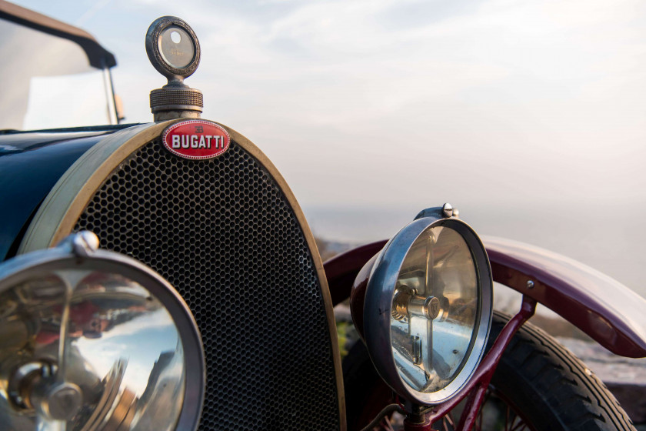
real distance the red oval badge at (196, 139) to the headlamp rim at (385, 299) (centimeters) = 29
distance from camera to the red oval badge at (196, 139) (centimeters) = 91
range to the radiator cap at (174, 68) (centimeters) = 99
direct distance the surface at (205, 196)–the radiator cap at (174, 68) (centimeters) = 18
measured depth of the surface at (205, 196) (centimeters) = 93
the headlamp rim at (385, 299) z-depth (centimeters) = 91
